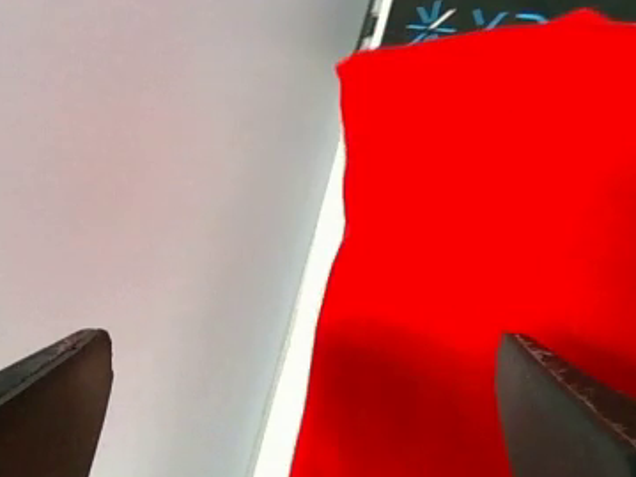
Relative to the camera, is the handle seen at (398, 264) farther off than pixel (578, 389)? I can't see the handle here.
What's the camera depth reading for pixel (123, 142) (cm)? Approximately 24.0 centimeters.
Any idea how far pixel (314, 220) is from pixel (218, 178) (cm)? Approximately 4.2 centimeters.
